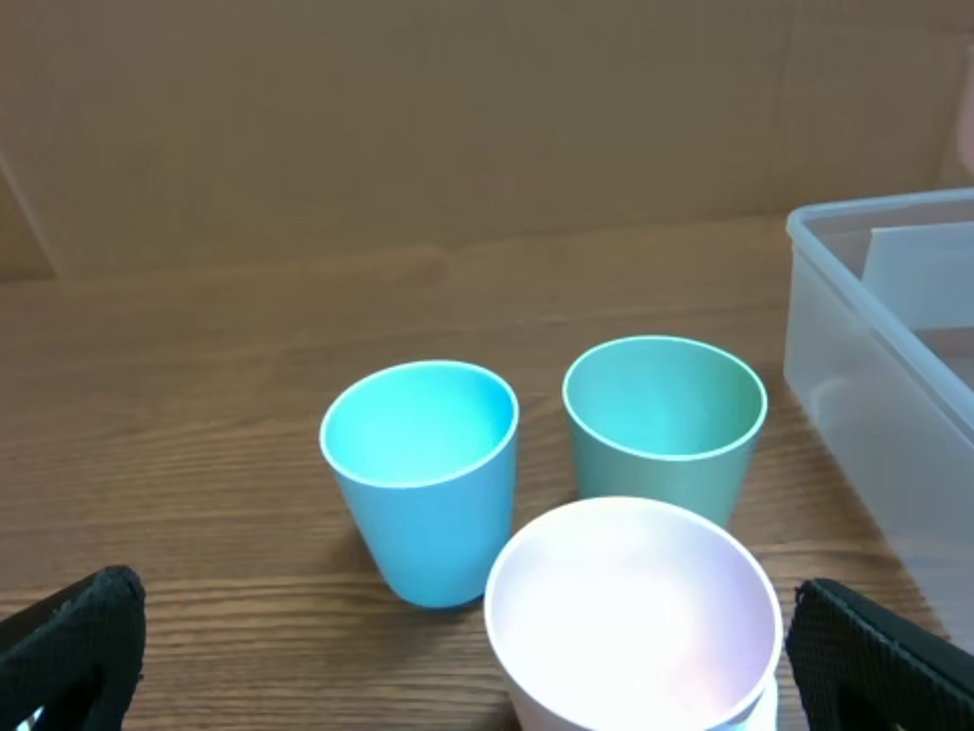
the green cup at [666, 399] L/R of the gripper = right
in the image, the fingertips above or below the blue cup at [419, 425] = below
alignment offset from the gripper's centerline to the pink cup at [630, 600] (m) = 0.053 right, 0.094 down
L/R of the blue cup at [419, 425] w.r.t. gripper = left
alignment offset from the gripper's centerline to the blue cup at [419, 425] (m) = 0.024 left, 0.078 down
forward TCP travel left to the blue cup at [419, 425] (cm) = 17.9
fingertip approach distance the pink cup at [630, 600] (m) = 0.092
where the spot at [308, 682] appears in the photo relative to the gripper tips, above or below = below
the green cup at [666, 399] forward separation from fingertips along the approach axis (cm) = 18.6
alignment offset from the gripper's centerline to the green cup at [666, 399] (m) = 0.086 right, 0.069 down
